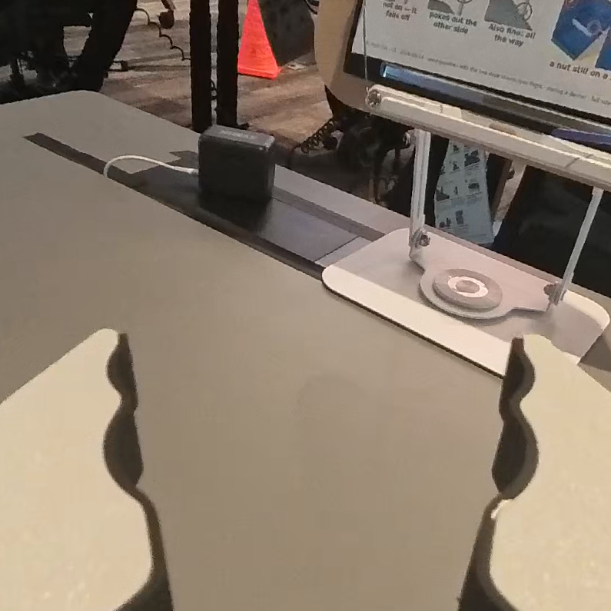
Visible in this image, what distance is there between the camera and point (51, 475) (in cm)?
8.5

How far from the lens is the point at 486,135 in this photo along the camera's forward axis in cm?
43.5

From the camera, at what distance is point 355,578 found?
0.310m

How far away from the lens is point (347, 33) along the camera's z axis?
1.637 ft

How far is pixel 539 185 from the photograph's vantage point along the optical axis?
1.225 meters

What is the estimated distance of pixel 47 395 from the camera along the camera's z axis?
0.336 feet
